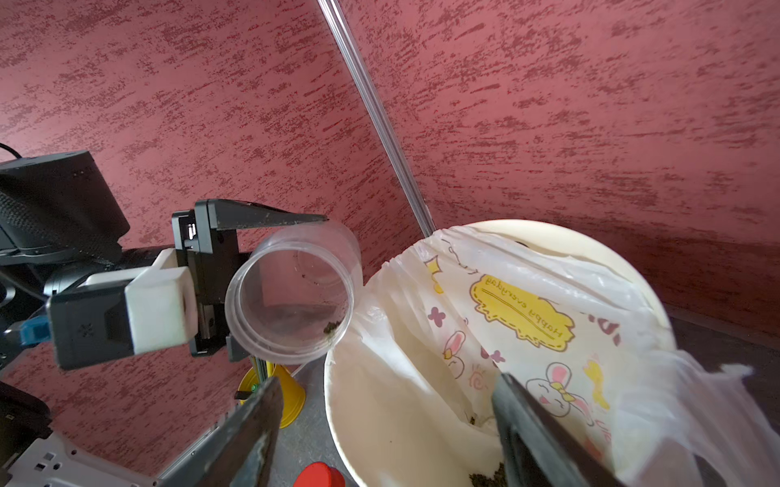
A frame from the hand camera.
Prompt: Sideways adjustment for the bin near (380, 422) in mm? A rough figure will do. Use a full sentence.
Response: For the fingers to line up with the bin near (380, 422), the hand should shift 6 mm left.

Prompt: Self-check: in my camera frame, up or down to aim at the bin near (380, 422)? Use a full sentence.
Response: Seen from the hand camera, aiming at the bin near (380, 422) calls for a shift down.

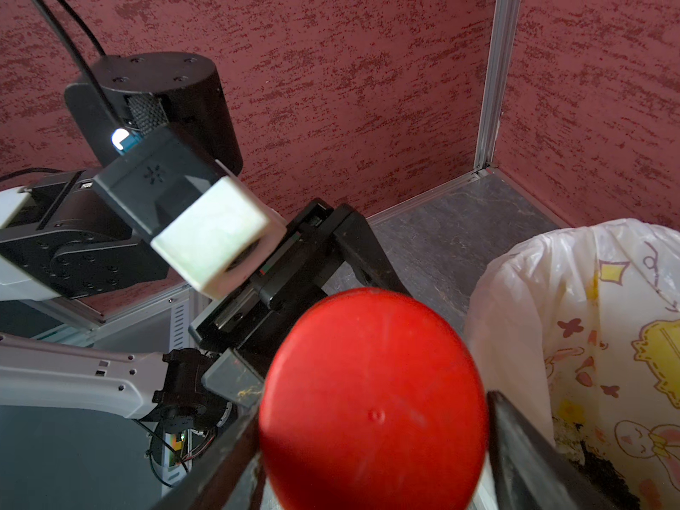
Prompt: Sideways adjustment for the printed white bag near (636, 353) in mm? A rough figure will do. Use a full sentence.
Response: For the fingers to line up with the printed white bag near (636, 353), the hand should shift 230 mm right.

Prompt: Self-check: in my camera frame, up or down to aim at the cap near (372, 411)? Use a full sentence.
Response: Seen from the hand camera, aiming at the cap near (372, 411) calls for a shift up.

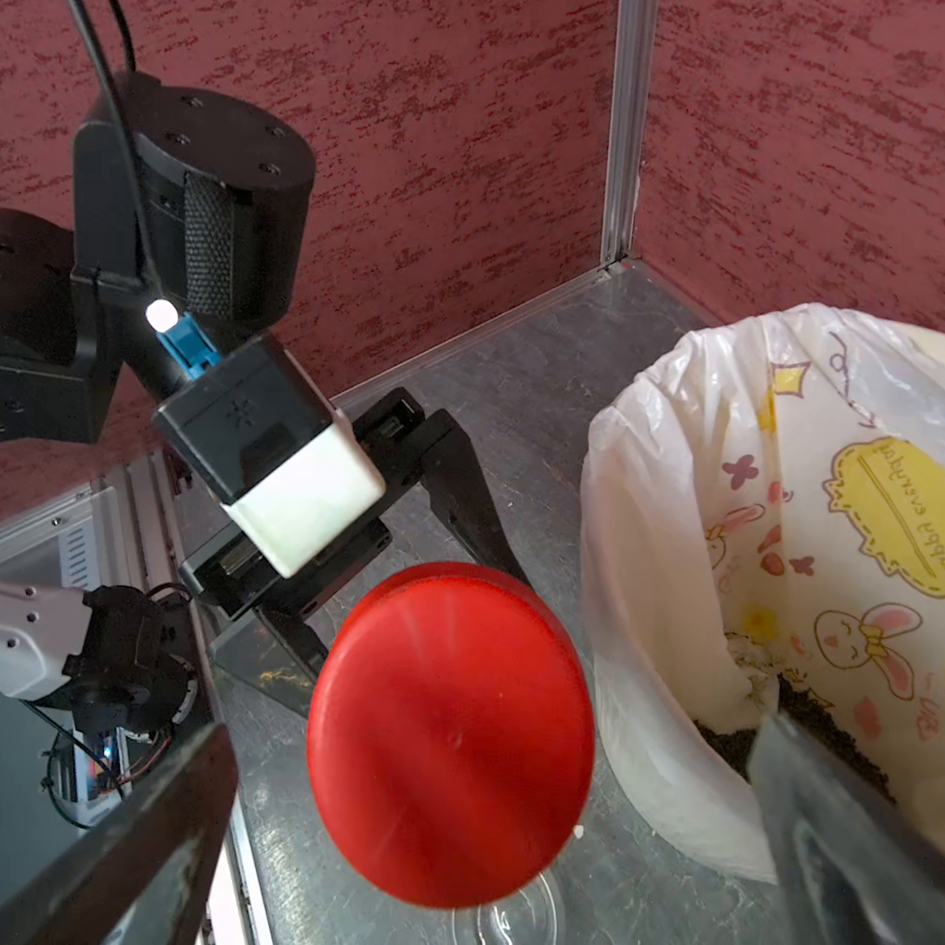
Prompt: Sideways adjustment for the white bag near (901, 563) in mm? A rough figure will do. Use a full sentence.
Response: For the fingers to line up with the white bag near (901, 563), the hand should shift 249 mm right.

